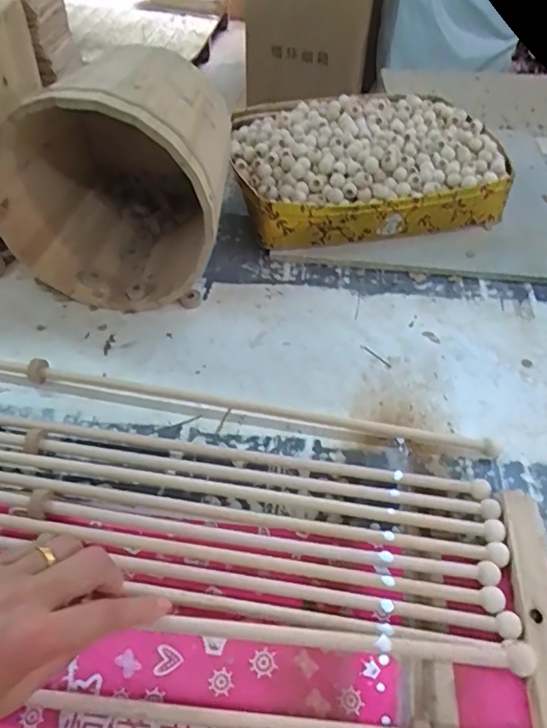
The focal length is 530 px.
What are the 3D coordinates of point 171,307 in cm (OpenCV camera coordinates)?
(-11.7, -6.5, 60.9)

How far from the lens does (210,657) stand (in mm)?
381

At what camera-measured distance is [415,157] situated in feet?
2.264

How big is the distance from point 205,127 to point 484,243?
38.4cm

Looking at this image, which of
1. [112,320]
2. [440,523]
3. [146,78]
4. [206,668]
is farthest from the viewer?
[112,320]

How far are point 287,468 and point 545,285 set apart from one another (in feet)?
1.341

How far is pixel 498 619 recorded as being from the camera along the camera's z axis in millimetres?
392

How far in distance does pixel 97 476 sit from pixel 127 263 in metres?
0.279

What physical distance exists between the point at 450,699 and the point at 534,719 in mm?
53

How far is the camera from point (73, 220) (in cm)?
64.0

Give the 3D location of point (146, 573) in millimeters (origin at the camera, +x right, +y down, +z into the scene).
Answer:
(-99, 163, 415)

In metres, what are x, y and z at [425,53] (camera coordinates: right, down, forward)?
(0.538, -1.101, 1.889)

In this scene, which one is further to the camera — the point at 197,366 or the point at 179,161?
the point at 197,366

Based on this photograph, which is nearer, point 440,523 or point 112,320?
point 440,523

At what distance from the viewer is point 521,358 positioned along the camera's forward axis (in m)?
0.575

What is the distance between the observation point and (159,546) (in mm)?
428

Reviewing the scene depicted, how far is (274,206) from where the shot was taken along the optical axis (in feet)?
2.077

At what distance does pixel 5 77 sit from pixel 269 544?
0.625 meters

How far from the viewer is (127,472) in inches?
18.59

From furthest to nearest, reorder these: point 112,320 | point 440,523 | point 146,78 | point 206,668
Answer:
point 112,320 > point 146,78 > point 440,523 > point 206,668

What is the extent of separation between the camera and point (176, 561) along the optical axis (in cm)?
42.2

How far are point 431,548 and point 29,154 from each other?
584mm

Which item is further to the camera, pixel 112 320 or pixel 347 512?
pixel 112 320
